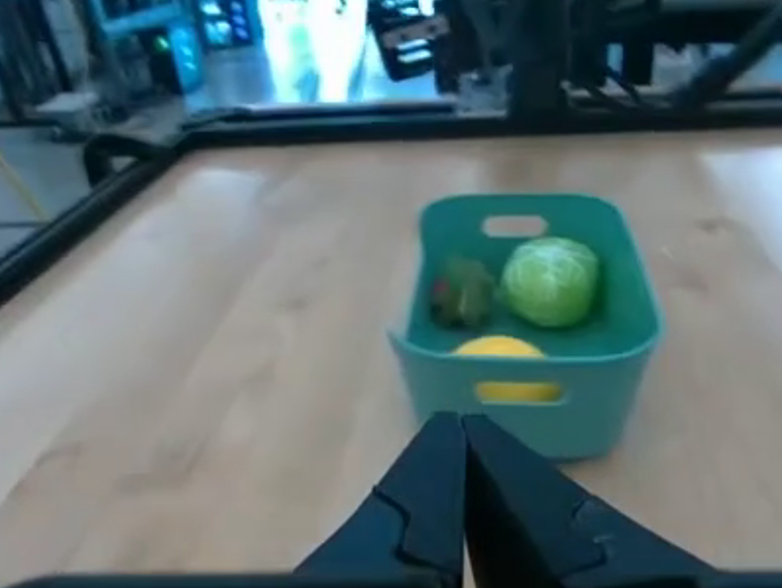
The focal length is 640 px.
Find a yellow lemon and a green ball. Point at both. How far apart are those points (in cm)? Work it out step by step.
Yellow lemon: pixel (488, 390), depth ≈ 23.7 cm
Green ball: pixel (553, 264), depth ≈ 31.9 cm
Gap in the image plane ≈ 7.1 cm
Depth gap = 31.9 − 23.7 = 8.2 cm
Total distance = √(gap in the image plane² + depth gap²) = √(7.1² + 8.2²) = 10.8 cm
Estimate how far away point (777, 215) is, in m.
0.438
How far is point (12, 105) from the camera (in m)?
3.819
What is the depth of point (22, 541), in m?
0.246
